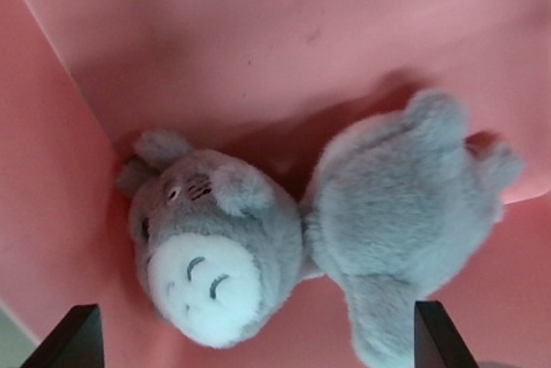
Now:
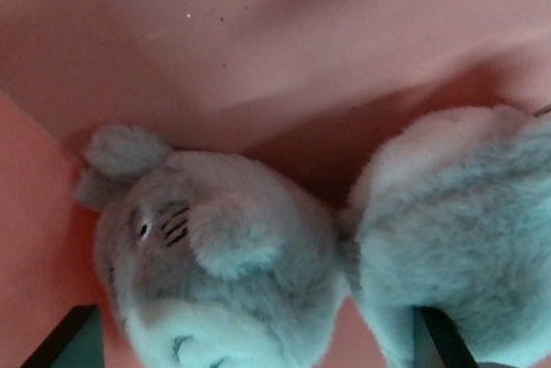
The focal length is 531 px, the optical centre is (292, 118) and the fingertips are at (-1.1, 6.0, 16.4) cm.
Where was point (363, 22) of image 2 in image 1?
[330, 57]
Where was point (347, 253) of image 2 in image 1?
[308, 222]
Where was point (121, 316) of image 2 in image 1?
[146, 257]
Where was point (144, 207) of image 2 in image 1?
[177, 176]
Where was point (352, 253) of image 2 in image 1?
[311, 217]
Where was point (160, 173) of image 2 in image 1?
[188, 158]
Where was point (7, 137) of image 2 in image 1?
[83, 131]
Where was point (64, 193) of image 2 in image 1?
[108, 181]
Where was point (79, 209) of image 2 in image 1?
[117, 195]
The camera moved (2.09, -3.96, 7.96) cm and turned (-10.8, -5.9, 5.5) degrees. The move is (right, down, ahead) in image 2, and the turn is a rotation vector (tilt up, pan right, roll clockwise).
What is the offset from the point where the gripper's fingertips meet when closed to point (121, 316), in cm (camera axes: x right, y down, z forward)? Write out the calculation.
Match in image 1: (146, 257)
Lens distortion: small
Corrected for the turn = (146, 257) rotated by (10.8, 5.9, -5.5) degrees = (216, 162)
Shift in y = 162 - 316 = -154 px
Pixels from centre = 162 - 118 = 44 px
Depth = (focal length * move down - pixels from centre * move ahead) / shift = (531 * (-3.96) - 44 * 7.96) / (-154) = (-2102.76 - 350.24) / (-154) = -2453 / (-154) = 15.9 cm
Right of the camera = (x - centre x) * depth / focal length = (121 - 292) * 15.9 / 531 = -5.1 cm
Down from the camera = (y - centre y) * depth / focal length = (316 - 118) * 15.9 / 531 = 5.9 cm
From the fingertips = (right, down, depth) - fingertips = (-5.1, 5.9, 15.9) - (-1.1, 6.0, 16.4) = (-4.0, -0.1, -0.5) cm
Between the fingers? maybe
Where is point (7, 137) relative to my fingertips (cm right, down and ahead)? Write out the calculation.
Match in image 1: (83, 131)
Lens distortion: small
Corrected for the turn = (83, 131) rotated by (10.8, 5.9, -5.5) degrees = (140, 49)
Shift in x = 140 - 7 = 133 px
Pixels from centre = 140 - 292 = -152 px
Depth = (focal length * move right - pixels from centre * move ahead) / shift = (531 * 2.09 - (-152) * 7.96) / 133 = (1109.79 - (-1209.92)) / 133 = 2319.71 / 133 = 17.4 cm
Right of the camera = (x - centre x) * depth / focal length = (7 - 292) * 17.4 / 531 = -9.3 cm
Down from the camera = (y - centre y) * depth / focal length = (137 - 118) * 17.4 / 531 = 0.6 cm
From the fingertips = (right, down, depth) - fingertips = (-9.3, 0.6, 17.4) - (-1.1, 6.0, 16.4) = (-8.2, -5.4, 1.0) cm
Between the fingers? no
